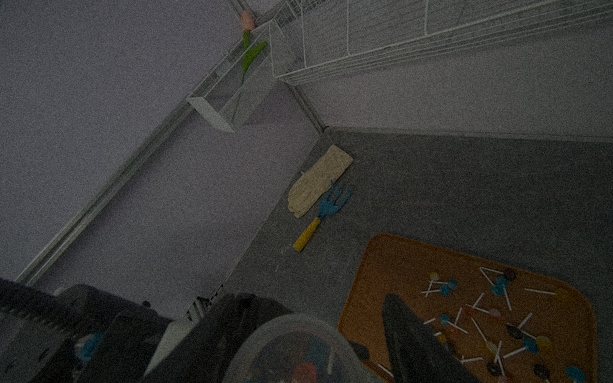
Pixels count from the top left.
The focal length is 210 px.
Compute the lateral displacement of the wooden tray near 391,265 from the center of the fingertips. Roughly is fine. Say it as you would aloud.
Right: sixteen centimetres.
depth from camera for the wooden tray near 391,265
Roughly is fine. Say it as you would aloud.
Forty-three centimetres.
